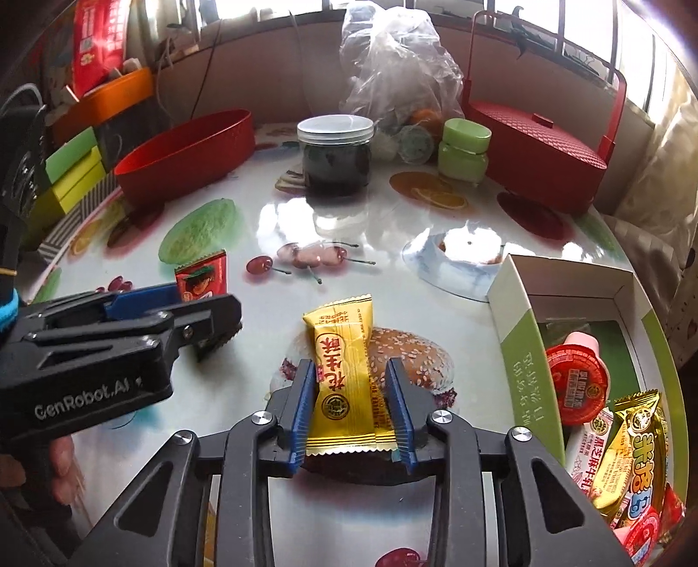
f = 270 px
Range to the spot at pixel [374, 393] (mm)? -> ~110 millimetres
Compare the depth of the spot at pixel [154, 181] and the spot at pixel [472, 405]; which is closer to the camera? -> the spot at pixel [472, 405]
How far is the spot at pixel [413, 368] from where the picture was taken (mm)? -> ~132 millimetres
